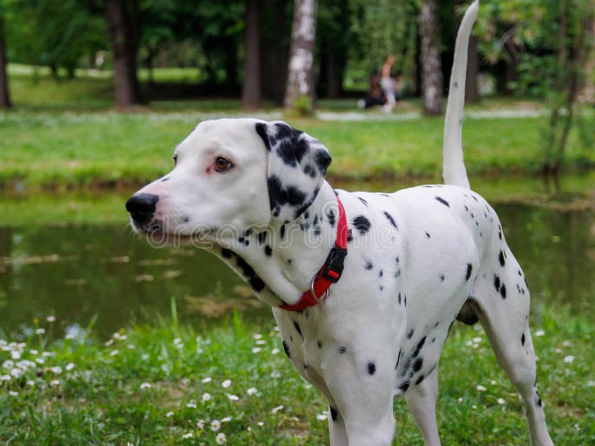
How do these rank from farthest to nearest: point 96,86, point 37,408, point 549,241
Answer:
point 96,86 → point 549,241 → point 37,408

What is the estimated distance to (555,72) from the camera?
42.4 ft

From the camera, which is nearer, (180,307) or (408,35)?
(180,307)

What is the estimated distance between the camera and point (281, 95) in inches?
1152

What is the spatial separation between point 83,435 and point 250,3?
74.9 feet

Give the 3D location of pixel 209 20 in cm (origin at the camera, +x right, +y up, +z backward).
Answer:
(-349, 804, -3062)

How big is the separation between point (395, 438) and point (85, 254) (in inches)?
241

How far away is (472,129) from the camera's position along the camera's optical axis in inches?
655

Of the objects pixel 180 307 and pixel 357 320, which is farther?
pixel 180 307

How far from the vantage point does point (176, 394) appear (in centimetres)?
453

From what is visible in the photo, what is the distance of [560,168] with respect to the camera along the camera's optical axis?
46.4 feet

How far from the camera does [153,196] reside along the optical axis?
2.23m

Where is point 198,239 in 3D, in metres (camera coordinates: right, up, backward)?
(-0.30, -0.05, -2.31)

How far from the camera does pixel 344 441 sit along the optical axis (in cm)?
285

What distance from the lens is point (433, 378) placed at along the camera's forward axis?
3.37 m

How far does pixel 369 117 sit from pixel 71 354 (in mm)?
16902

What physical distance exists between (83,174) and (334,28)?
20.3 m

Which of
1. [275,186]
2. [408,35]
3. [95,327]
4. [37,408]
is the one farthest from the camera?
[408,35]

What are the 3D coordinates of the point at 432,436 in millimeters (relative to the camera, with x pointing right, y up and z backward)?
(575, -911, -3305)

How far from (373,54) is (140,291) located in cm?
1763

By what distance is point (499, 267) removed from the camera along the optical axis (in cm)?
323

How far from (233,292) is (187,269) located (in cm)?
109
